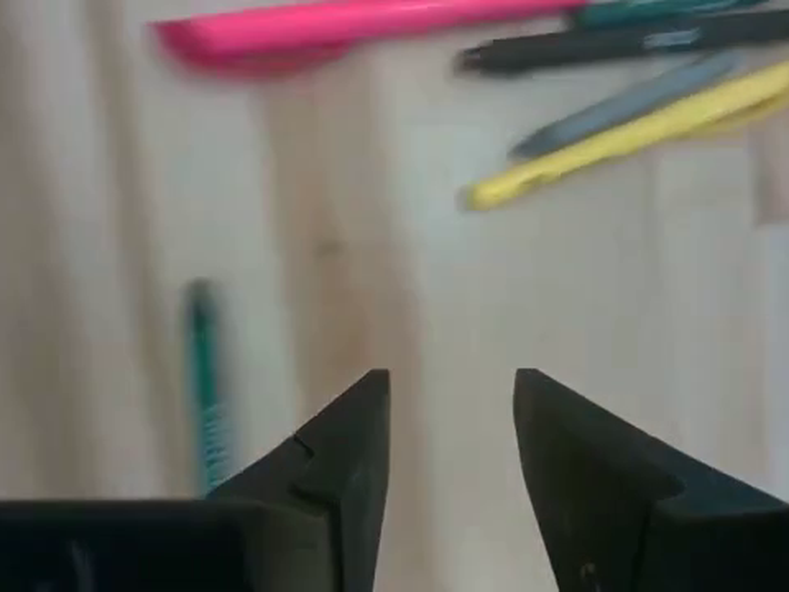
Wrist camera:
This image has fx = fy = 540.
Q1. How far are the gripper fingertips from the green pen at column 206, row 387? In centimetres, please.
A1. About 8.9 centimetres from the green pen at column 206, row 387.

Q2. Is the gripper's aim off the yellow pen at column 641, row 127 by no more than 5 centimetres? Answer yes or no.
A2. no

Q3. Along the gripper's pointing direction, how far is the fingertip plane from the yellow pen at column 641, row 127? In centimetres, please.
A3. 9.2 centimetres forward.

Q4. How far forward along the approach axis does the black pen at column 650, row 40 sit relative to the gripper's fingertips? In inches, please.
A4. 4.1 inches or so.

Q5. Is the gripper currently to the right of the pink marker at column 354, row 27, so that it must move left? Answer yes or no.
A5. yes

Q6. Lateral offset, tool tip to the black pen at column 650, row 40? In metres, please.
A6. Best guess: 0.073 metres right.

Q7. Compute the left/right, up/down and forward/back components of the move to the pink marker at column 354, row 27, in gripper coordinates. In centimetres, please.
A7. Move the gripper 2.6 centimetres left, 7.6 centimetres up and 8.0 centimetres forward.

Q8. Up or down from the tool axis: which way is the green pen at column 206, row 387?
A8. In the end effector's frame, pointing straight at the green pen at column 206, row 387 requires the gripper to move down.

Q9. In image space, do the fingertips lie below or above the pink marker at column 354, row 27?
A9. The fingertips appear below the pink marker at column 354, row 27 in the shot.

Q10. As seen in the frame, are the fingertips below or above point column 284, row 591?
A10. In the frame, the fingertips are above point column 284, row 591.

